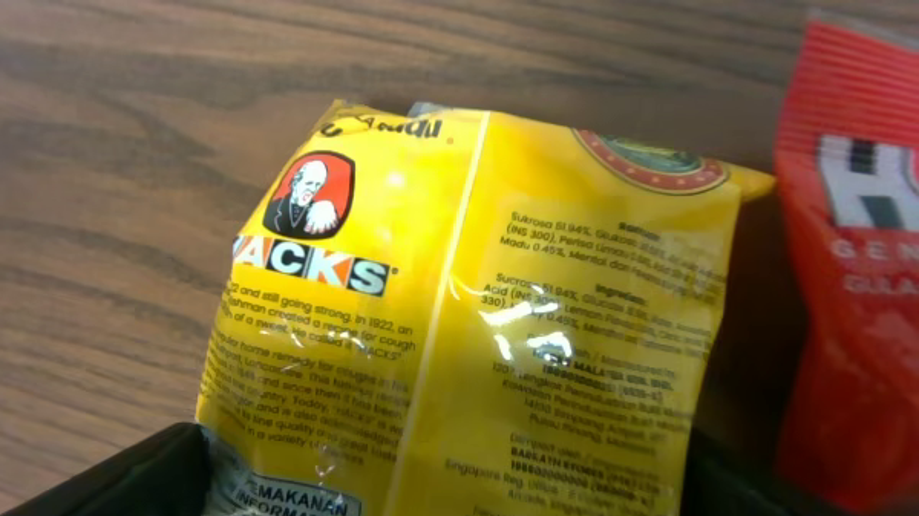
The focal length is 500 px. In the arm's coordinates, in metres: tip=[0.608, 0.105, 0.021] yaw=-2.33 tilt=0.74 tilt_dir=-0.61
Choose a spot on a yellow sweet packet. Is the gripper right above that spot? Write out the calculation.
Yellow sweet packet: pixel (467, 320)
Where the gripper would land: (428, 452)
Error right in the image ≈ 0.009 m
Error up in the image ≈ 0.022 m
Image right, in the arm's axes = (cos(yaw), sin(yaw)) = (cos(-2.33), sin(-2.33)) = (-0.688, -0.725)
Image up, in the arm's axes = (-sin(yaw), cos(yaw)) = (0.725, -0.688)
Move = error right × image right + error up × image up = 0.009 × (-0.688, -0.725) + 0.022 × (0.725, -0.688) = (0.010, -0.022) m
New position = tip + move = (0.608, 0.105) + (0.010, -0.022) = (0.618, 0.083) m
Length of the move = √(0.010² + (-0.022)²) = 0.024 m
Lined up (within 0.02 m)? 0.024 ≥ 0.02, so no
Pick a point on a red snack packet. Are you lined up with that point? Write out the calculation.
Red snack packet: pixel (849, 130)
Where the gripper would land: (428, 452)
Error right in the image ≈ 0.087 m
Error up in the image ≈ 0.064 m
Image right, in the arm's axes = (cos(yaw), sin(yaw)) = (cos(-2.33), sin(-2.33)) = (-0.688, -0.725)
Image up, in the arm's axes = (-sin(yaw), cos(yaw)) = (0.725, -0.688)
Move = error right × image right + error up × image up = 0.087 × (-0.688, -0.725) + 0.064 × (0.725, -0.688) = (-0.013, -0.107) m
New position = tip + move = (0.608, 0.105) + (-0.013, -0.107) = (0.595, -0.002) m
Length of the move = √((-0.013)² + (-0.107)²) = 0.108 m
Lined up (within 0.02 m)? 0.108 ≥ 0.02, so no
